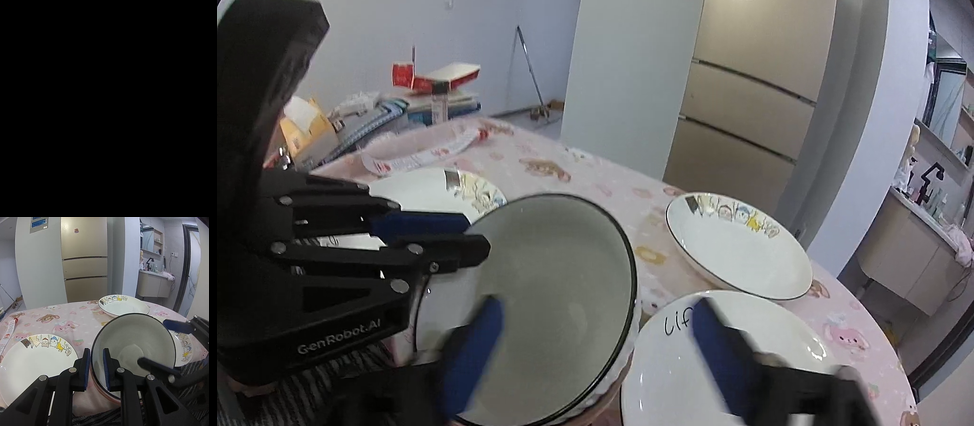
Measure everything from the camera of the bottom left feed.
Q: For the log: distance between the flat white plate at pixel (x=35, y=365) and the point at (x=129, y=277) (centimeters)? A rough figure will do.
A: Roughly 142 cm in a straight line.
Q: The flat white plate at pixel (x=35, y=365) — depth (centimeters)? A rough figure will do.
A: Maybe 17 cm.
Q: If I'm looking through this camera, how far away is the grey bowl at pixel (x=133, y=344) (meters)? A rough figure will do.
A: 0.15 m from the camera.
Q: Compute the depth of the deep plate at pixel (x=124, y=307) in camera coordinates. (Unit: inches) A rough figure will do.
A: About 17 in.
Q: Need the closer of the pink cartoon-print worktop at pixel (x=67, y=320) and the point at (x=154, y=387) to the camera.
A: I'd say the point at (x=154, y=387).
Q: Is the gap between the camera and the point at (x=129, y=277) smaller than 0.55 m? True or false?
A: False.
